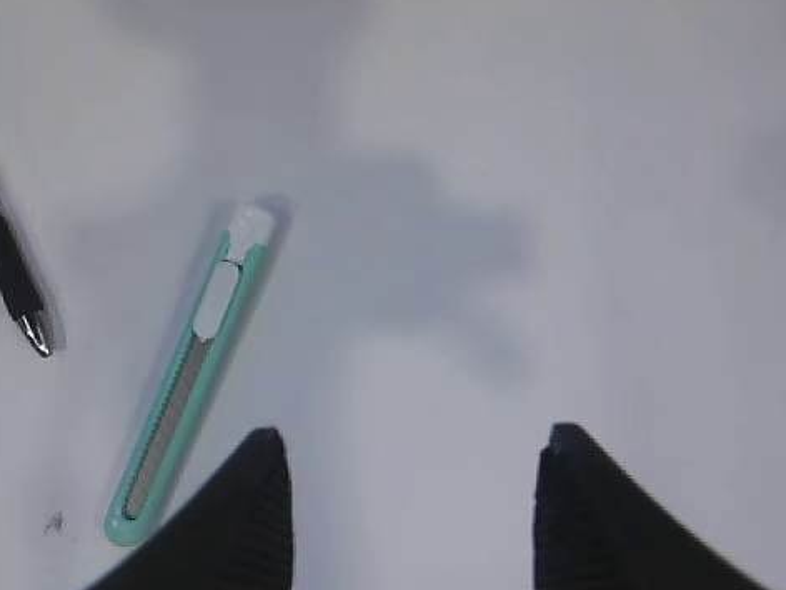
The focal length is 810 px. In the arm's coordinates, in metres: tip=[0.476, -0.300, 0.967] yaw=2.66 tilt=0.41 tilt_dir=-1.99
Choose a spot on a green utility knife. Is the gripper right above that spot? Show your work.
Green utility knife: pixel (194, 369)
Going straight down, the gripper lands at: (413, 337)
Gap right in the picture: about -0.078 m
Gap up in the picture: about -0.010 m
Picture right, in the arm's axes = (cos(yaw), sin(yaw)) = (cos(2.66), sin(2.66)) = (-0.886, 0.463)
Picture up, in the arm's axes = (-sin(yaw), cos(yaw)) = (-0.463, -0.886)
Move = gap right * picture right + gap up * picture up = -0.078 * (-0.886, 0.463) + (-0.010) * (-0.463, -0.886) = (0.074, -0.027) m
Target = tip + move = (0.476, -0.300) + (0.074, -0.027) = (0.550, -0.327) m
Length of the move = sqrt(0.074^2 + (-0.027)^2) = 0.079 m
Lined up (within 0.02 m)? 0.079 >= 0.02, so no
